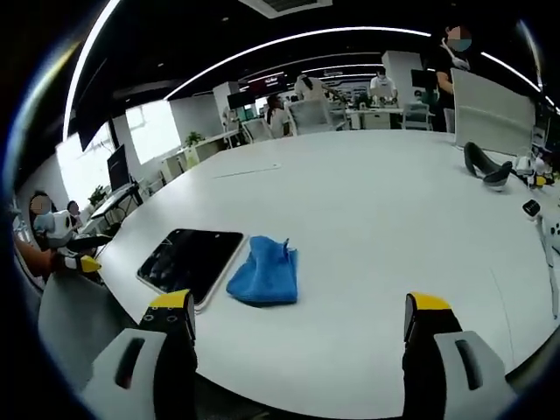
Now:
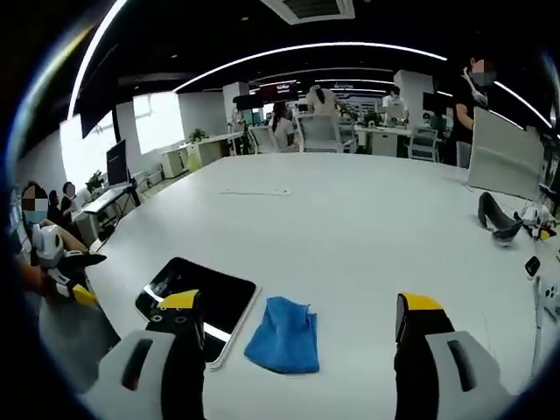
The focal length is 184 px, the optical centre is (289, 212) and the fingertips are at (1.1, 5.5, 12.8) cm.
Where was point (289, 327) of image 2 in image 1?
[267, 261]
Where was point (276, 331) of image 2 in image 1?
[256, 265]
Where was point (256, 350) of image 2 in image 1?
[237, 285]
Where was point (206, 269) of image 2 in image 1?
[200, 232]
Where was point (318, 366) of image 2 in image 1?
[295, 295]
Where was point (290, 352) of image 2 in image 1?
[268, 283]
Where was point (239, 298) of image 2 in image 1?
[226, 248]
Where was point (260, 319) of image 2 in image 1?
[243, 260]
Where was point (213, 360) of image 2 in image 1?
[200, 301]
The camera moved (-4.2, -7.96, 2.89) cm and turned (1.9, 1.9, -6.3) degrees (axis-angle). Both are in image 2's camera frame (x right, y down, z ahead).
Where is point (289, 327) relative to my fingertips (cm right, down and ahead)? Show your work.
In image 1: (267, 261)
Lens distortion: too large to triangulate
Estimated depth ~ 19.8 cm
Right of the camera ~ 0.0 cm
Down from the camera ~ 14.5 cm
Offset = (right, down, depth) - fingertips = (0.0, 14.5, 19.8) - (1.1, 5.5, 12.8) = (-1.1, 9.0, 7.0) cm
Is that point where the fingertips would close? no
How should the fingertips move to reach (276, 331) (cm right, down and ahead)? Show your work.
In image 1: (256, 265)
Lens distortion: too large to triangulate
Estimated depth ~ 19.9 cm
Right of the camera ~ -1.6 cm
Down from the camera ~ 15.1 cm
Offset = (right, down, depth) - fingertips = (-1.6, 15.1, 19.9) - (1.1, 5.5, 12.8) = (-2.7, 9.6, 7.1) cm
Is that point where the fingertips would close? no
